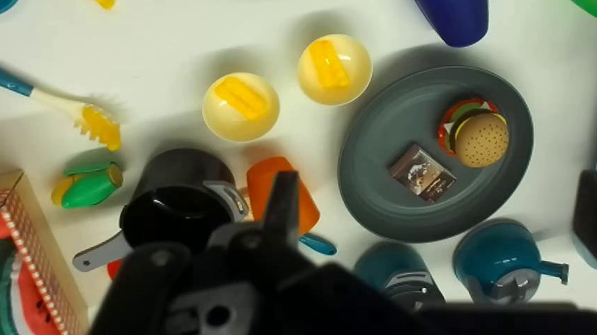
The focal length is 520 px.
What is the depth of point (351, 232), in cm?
70.5
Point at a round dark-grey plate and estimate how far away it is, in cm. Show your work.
Location: (398, 119)
Edges: (343, 199), (526, 108)
Size in pixels = √((526 - 343)² + (199 - 108)²) = 204 px
True size ≈ 25.1 cm
Depth = focal length × true size / size in pixels = 520 × 25.1 / 204 = 64.0 cm
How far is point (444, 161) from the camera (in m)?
0.67
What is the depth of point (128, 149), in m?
0.58
